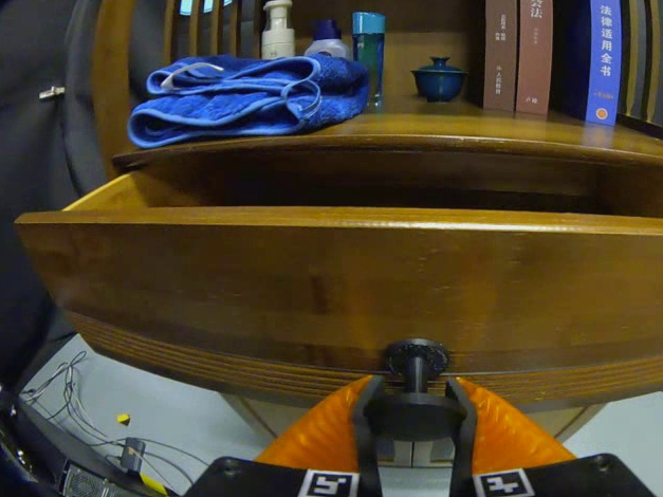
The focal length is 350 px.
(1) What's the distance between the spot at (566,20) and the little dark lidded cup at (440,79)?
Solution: 210 mm.
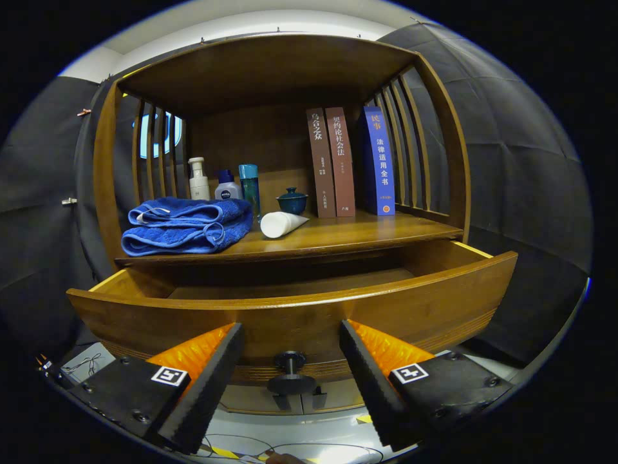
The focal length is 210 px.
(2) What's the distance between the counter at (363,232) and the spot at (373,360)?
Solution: 228 mm.
